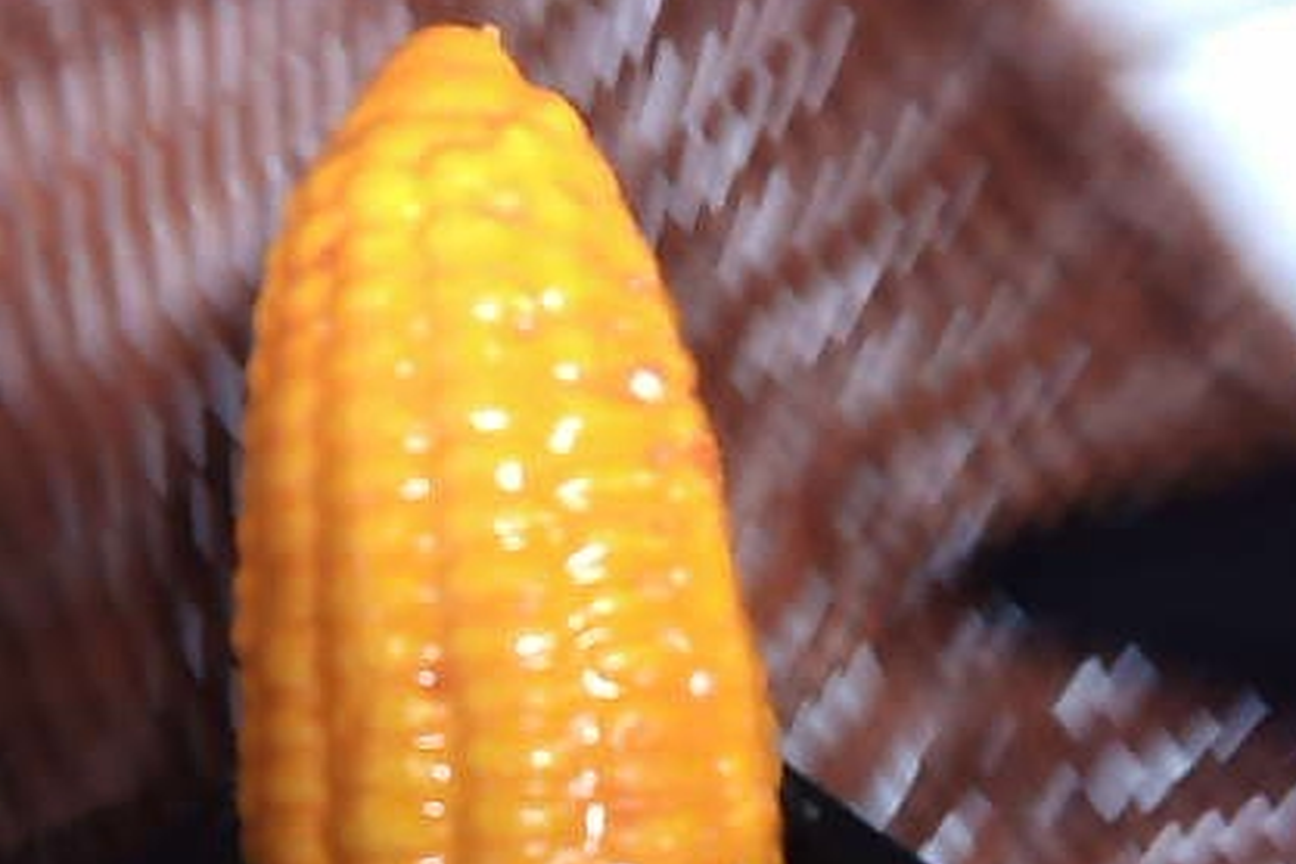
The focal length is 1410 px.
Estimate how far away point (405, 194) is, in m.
0.117
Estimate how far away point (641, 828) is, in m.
0.105
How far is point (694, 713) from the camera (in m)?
0.110
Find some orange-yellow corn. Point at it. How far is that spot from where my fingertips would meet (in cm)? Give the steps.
Where the fingertips would meet: at (517, 815), depth ≈ 13.3 cm
Orange-yellow corn: at (495, 719), depth ≈ 10.4 cm
Forward = object depth - fingertip depth = 10.4 - 13.3 = -2.9 cm
Right of the fingertips ≈ -0.2 cm
Down from the fingertips ≈ -1.3 cm
Distance = √(forward² + right² + down²) = √((-2.9)² + (-0.2)² + (-1.3)²) = 3.2 cm
